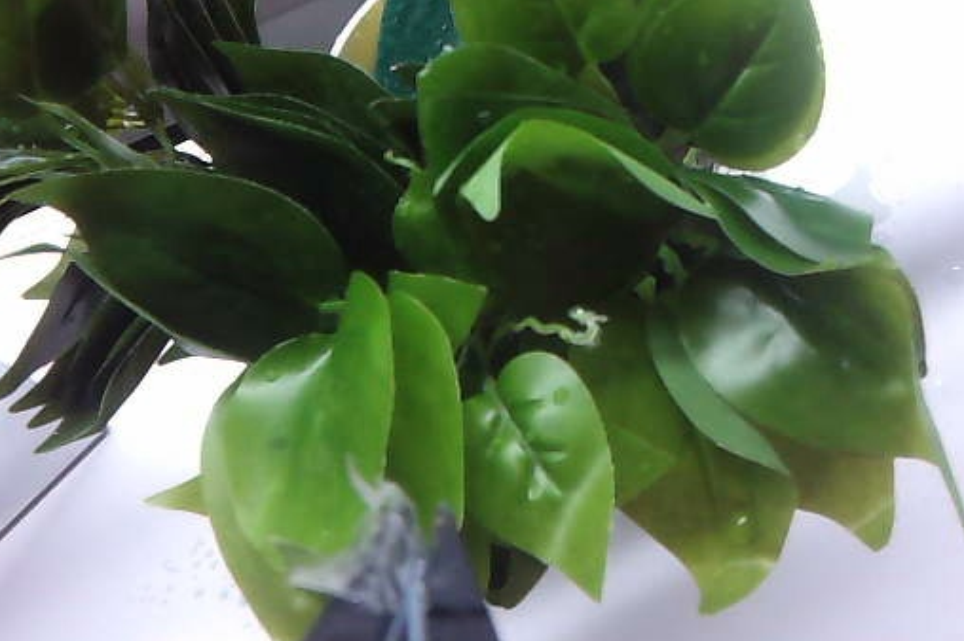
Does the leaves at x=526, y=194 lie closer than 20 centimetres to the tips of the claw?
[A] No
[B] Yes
[B] Yes
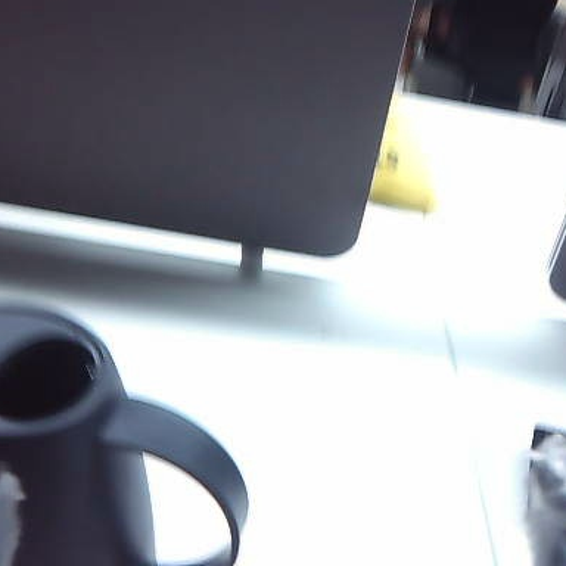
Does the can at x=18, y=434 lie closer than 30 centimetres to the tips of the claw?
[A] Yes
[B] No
[A] Yes
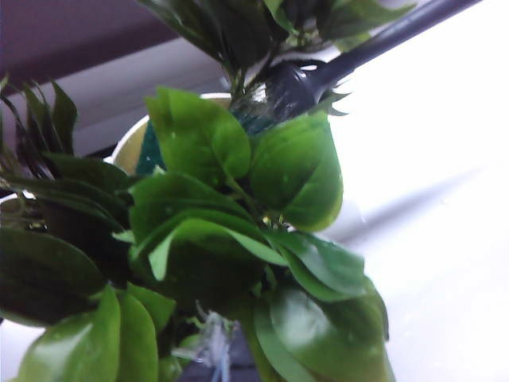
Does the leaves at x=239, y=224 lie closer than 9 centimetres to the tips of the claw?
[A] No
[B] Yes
[B] Yes
